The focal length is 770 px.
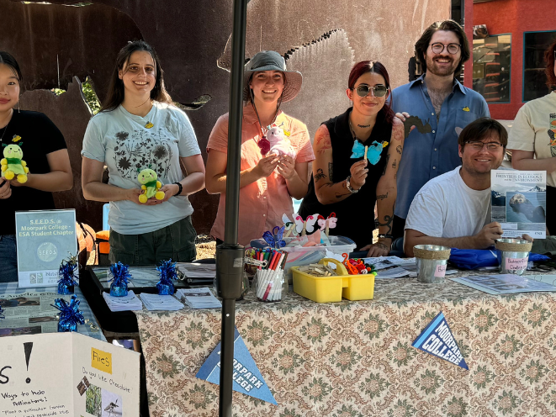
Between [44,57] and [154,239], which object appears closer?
[154,239]

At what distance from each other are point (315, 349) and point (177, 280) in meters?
0.70

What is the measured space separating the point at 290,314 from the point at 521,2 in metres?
21.0

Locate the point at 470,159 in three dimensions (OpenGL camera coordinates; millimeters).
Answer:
(918, 236, -3816)

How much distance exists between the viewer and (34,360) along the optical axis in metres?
2.46

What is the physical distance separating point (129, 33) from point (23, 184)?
374cm

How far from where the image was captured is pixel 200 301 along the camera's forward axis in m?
2.91

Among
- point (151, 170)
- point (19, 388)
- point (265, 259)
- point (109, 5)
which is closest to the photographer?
point (19, 388)

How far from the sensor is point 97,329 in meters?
2.66

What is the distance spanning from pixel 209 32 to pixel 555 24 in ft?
56.9

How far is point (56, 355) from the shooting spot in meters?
2.49

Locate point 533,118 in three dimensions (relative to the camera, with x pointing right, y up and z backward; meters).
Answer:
(1.29, 0.45, -4.05)

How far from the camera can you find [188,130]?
3.91 metres

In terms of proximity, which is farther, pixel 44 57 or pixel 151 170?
pixel 44 57

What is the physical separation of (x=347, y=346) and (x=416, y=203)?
3.82ft

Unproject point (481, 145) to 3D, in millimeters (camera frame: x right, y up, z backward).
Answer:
(962, 298, -3790)

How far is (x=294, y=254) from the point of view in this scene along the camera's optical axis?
3.16m

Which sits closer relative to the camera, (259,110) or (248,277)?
(248,277)

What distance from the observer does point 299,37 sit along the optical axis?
7125 mm

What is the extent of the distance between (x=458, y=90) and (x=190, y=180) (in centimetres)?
158

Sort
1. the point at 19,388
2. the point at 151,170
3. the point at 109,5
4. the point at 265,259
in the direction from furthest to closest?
the point at 109,5 → the point at 151,170 → the point at 265,259 → the point at 19,388

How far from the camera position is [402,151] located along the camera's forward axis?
171 inches

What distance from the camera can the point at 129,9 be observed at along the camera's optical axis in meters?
6.83
